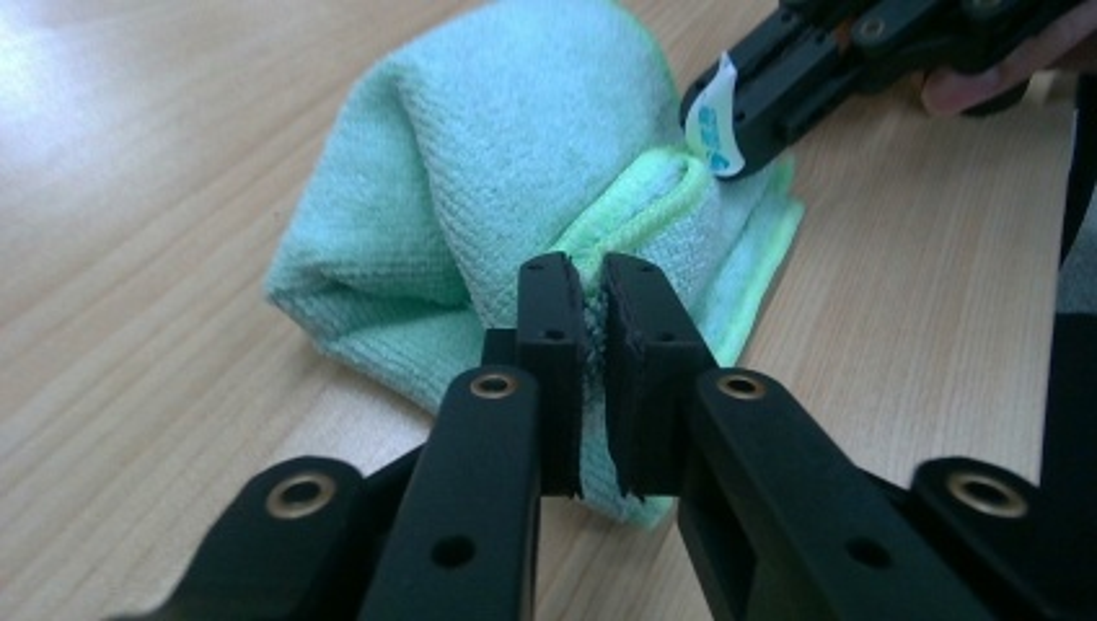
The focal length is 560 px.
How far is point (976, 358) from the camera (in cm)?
15.2
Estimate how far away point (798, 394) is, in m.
0.141
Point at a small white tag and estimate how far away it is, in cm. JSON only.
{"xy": [710, 120], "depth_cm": 14.6}
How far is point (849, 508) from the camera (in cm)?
5.1
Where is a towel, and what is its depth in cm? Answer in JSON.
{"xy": [505, 156], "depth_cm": 12.4}
